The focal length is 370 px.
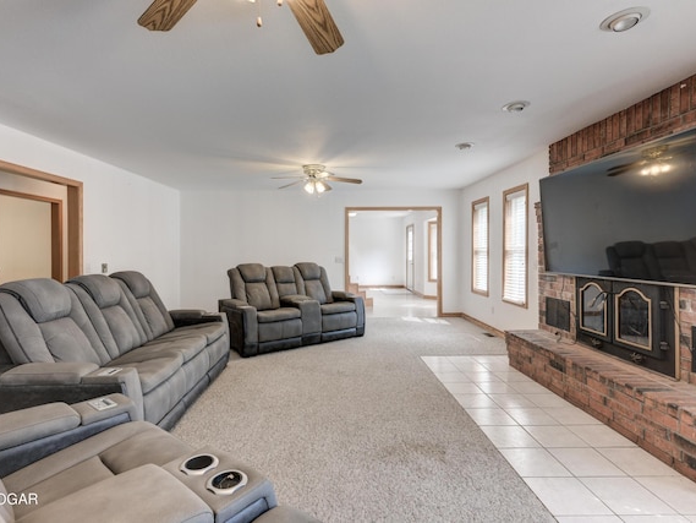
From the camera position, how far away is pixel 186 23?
1.83 m

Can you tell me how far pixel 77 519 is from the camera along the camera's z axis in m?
0.86

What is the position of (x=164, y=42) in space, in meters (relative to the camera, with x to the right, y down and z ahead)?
(-1.00, -1.19, 1.99)

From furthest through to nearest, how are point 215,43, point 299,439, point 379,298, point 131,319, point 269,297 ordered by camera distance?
1. point 379,298
2. point 269,297
3. point 131,319
4. point 299,439
5. point 215,43

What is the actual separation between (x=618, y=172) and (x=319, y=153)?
2.79m

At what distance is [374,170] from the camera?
17.1 feet

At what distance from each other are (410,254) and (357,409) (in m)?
8.80

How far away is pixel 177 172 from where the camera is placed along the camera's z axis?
16.9 feet

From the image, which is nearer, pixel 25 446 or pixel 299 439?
pixel 25 446

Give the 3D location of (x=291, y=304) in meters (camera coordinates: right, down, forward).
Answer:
(-0.77, 0.58, 4.98)

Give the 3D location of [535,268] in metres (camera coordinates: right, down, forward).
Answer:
(2.19, 0.09, 4.42)

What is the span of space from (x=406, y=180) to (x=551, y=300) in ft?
9.37

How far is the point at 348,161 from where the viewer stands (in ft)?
15.2

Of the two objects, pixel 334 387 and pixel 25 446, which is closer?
pixel 25 446

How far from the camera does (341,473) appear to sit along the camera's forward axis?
205 cm

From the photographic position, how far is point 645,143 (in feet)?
8.54

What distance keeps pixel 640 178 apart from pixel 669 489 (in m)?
1.95

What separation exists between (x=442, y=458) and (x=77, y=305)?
2.77 m

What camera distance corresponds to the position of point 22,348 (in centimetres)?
212

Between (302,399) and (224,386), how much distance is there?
0.81m

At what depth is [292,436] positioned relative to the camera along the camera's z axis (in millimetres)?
2461

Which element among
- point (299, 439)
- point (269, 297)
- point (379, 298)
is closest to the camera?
point (299, 439)

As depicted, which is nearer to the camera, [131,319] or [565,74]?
[565,74]
